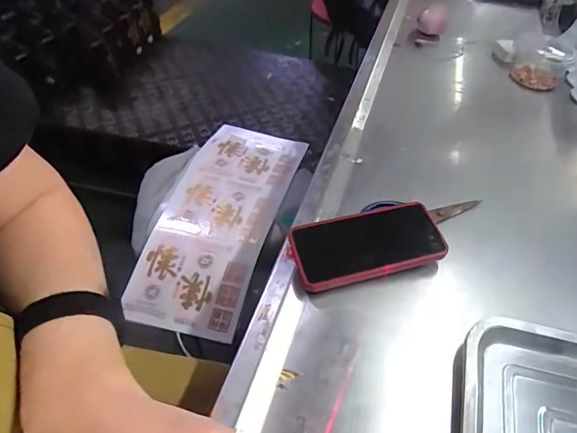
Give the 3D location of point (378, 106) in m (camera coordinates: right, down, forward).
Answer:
(0.224, -0.270, 1.059)

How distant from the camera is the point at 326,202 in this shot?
0.551 m

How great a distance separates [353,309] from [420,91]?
68.0cm

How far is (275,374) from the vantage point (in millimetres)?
398

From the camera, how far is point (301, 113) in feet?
4.502

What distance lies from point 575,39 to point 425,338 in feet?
2.719

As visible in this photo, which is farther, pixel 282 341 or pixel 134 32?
pixel 134 32

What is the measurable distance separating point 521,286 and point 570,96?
0.427 meters

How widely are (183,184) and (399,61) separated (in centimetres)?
51.7

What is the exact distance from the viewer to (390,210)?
0.507 m

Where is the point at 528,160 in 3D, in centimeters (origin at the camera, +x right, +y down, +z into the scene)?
(55.6, -12.9, 94.9)

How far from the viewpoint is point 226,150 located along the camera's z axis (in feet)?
3.270

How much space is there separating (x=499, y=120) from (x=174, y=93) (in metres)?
0.965

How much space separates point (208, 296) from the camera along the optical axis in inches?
30.69

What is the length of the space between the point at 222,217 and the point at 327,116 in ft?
2.156

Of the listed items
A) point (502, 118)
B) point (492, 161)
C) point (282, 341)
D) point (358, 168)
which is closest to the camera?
point (282, 341)

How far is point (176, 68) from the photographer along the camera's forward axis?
1545 millimetres

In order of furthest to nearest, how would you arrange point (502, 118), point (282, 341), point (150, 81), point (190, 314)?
point (150, 81) > point (502, 118) > point (190, 314) > point (282, 341)

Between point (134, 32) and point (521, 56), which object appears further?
point (134, 32)

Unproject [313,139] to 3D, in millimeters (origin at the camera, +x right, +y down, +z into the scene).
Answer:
(76, -218, 1252)

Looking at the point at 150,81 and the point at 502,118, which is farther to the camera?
the point at 150,81

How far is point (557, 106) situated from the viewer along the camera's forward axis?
2.645ft

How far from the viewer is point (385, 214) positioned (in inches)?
19.77
